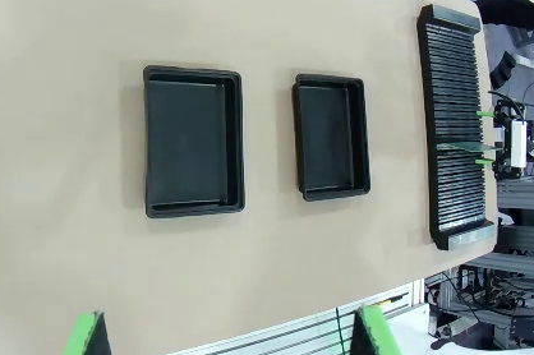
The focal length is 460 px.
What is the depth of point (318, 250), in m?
0.722
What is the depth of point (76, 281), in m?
0.546
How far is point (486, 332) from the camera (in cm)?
246.2
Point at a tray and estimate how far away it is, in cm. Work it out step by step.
Position in the image: (194, 178)
Edges: (148, 142), (241, 141)
Size in pixels = √((241 − 148)² + (142 − 141)²) = 93 px
Actual size ≈ 12.5 cm
Depth = focal length × actual size ÷ size in pixels = 460 × 12.5 ÷ 93 = 61.8 cm
